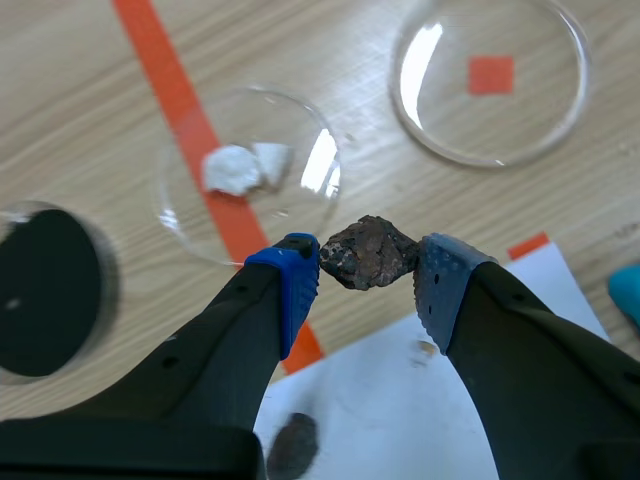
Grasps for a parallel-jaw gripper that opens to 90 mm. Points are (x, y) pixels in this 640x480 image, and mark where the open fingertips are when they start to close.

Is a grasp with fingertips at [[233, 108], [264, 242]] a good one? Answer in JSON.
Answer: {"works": true}

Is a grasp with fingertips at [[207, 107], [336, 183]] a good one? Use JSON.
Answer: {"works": false, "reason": "slips"}

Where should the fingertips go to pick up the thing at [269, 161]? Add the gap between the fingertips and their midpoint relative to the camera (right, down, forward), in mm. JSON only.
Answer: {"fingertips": [[245, 131], [257, 217]], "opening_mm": 44, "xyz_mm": [-35, -36, 192]}

